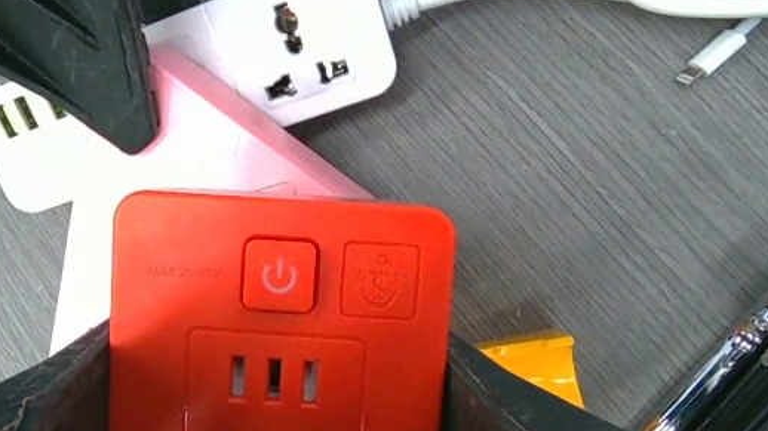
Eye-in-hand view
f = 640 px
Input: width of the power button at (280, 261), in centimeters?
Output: I'd estimate 1.2 centimeters.
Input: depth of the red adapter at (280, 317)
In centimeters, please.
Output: Roughly 11.0 centimeters from the viewpoint.
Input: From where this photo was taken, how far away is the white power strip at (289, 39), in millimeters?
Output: I'd estimate 218 millimeters.
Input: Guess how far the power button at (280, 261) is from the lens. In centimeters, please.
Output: Depth: 10.8 centimeters.
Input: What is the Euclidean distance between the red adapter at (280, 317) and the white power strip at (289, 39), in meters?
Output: 0.137 meters or so.
